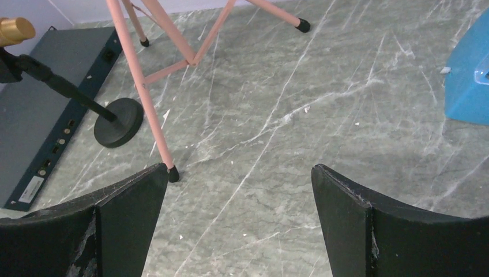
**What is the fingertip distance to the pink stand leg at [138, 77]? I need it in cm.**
24.8 cm

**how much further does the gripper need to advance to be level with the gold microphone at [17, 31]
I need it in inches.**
8.4 in

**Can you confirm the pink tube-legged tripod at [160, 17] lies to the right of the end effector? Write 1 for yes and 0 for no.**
0

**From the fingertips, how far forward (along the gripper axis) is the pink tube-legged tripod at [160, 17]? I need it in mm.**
287 mm

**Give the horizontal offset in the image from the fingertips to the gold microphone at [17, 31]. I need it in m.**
Left by 0.280 m

